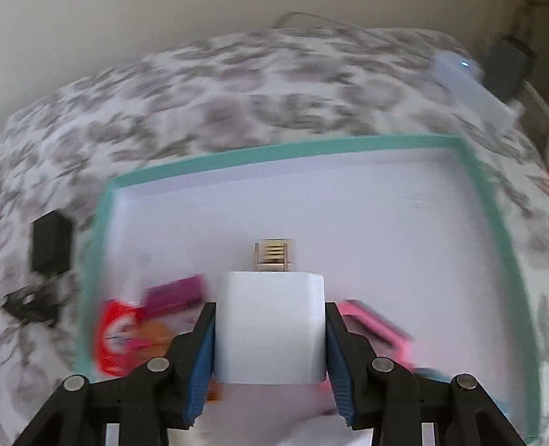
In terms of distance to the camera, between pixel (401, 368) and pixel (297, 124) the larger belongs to pixel (297, 124).
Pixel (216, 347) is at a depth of 99 mm.
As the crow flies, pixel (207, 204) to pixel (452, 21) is 500 mm.
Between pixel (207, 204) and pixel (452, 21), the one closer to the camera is pixel (207, 204).
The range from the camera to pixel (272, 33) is 354 mm.
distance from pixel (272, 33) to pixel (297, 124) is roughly 209 mm
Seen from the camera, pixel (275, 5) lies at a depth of 355 mm.
